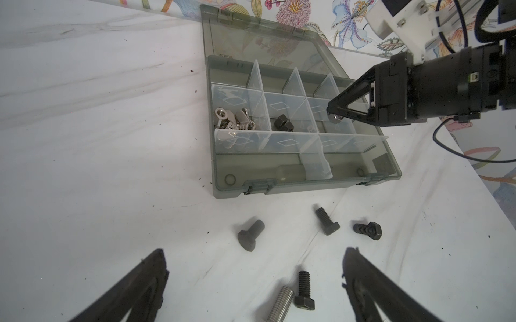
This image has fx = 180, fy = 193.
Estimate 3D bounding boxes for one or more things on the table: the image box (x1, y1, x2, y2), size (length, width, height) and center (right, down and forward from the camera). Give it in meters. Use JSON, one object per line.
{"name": "black hex bolt", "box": [294, 271, 315, 310], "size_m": [0.032, 0.018, 0.022], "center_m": [0.051, 0.139, 0.216]}
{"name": "black hex bolt", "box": [238, 220, 264, 252], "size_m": [0.035, 0.022, 0.021], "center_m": [-0.009, 0.081, 0.223]}
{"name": "black hex bolt", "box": [316, 207, 340, 236], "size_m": [0.032, 0.018, 0.021], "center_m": [0.093, 0.079, 0.260]}
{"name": "black hex bolt", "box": [353, 222, 382, 240], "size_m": [0.034, 0.021, 0.021], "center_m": [0.160, 0.097, 0.276]}

